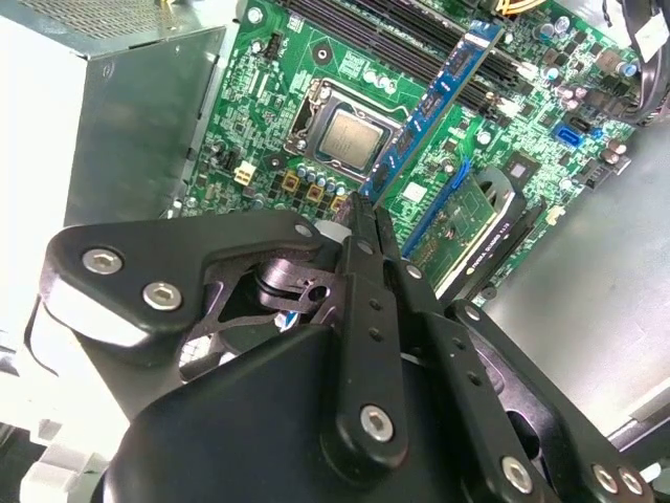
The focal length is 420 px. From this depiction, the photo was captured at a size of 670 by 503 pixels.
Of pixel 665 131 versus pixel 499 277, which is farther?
pixel 499 277

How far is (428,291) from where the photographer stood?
0.411ft

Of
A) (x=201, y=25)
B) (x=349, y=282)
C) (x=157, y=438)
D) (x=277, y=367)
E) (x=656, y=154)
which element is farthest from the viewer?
(x=656, y=154)

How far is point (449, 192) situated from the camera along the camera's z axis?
274 millimetres

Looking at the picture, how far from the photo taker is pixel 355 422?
0.063 meters

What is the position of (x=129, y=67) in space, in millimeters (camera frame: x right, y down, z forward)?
(-74, -65, 148)

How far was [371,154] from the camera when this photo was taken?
271mm

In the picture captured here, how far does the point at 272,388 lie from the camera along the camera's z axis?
0.071 metres

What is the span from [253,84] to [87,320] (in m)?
0.220

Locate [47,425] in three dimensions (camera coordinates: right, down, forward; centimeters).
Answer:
(-29.7, 18.5, 42.6)

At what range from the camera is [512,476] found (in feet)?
0.217

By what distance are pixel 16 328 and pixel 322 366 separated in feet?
0.545

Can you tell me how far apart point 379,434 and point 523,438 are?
55mm

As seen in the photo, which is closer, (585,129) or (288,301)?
(288,301)

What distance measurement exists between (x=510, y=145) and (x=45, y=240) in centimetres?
25.7

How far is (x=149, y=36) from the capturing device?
164mm

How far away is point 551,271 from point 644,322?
0.260 ft

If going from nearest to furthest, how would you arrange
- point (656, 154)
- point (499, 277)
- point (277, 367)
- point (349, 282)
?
point (277, 367)
point (349, 282)
point (656, 154)
point (499, 277)

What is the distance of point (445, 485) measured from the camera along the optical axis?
0.069 metres

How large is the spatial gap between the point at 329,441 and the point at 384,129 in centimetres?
22.7

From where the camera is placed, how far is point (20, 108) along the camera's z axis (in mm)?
128

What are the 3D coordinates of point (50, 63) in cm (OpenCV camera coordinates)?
(-8.3, -5.4, 12.1)

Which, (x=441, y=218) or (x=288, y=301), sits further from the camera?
(x=441, y=218)
